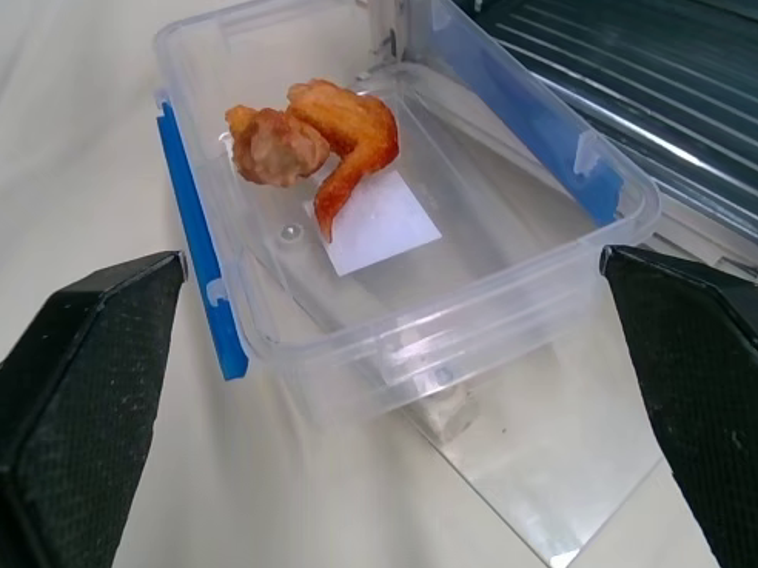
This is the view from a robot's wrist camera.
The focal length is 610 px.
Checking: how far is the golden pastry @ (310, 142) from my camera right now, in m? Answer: Depth: 0.290m.
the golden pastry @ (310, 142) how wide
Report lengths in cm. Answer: That'd be about 4.7cm.
